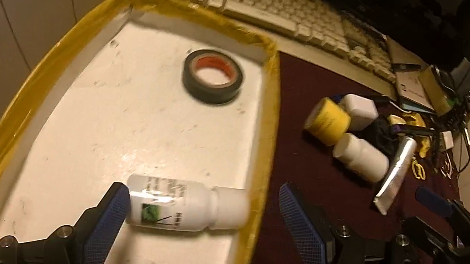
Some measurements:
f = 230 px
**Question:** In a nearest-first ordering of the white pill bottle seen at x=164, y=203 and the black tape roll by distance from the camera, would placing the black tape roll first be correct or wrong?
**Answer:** Wrong

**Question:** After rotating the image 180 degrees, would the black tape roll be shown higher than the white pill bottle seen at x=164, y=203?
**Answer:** No

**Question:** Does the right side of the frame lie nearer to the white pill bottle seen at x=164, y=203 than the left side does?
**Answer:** No

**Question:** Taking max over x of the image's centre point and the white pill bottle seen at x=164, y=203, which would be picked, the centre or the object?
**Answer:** The centre

